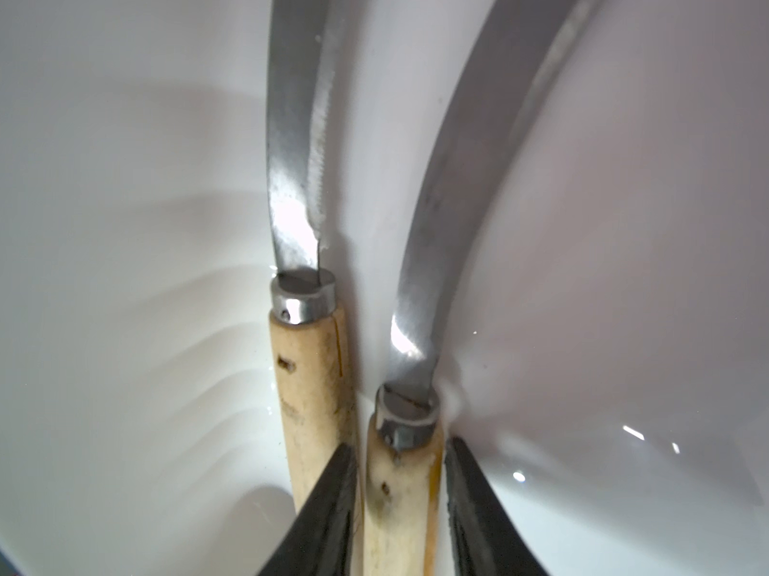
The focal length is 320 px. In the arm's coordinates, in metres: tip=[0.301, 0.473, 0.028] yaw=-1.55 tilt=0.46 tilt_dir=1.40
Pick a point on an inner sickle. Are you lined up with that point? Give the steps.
Inner sickle: at (400, 498)
Spot straight below the gripper: (403, 463)
Offset right in the image ≈ 0.005 m
Offset up in the image ≈ 0.003 m
Image right, in the arm's axes = (cos(yaw), sin(yaw)) = (cos(-1.55), sin(-1.55)) = (0.021, -1.000)
Image up, in the arm's axes = (-sin(yaw), cos(yaw)) = (1.000, 0.021)
Move = offset right · image right + offset up · image up = 0.005 · (0.021, -1.000) + 0.003 · (1.000, 0.021) = (0.003, -0.005) m
Goal = tip + move = (0.301, 0.473) + (0.003, -0.005) = (0.304, 0.468) m
Length of the move = √(0.003² + (-0.005)²) = 0.006 m
Lined up (within 0.02 m)? 0.006 < 0.02, so yes
